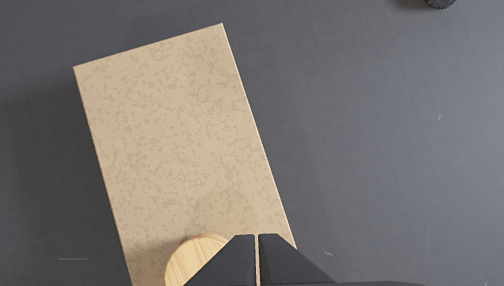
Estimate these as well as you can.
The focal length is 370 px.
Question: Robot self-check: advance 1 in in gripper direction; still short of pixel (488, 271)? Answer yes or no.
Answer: Yes

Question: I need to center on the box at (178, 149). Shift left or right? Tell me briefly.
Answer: From what I can see, left.

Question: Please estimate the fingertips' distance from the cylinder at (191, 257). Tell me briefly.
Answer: 1.5 in.

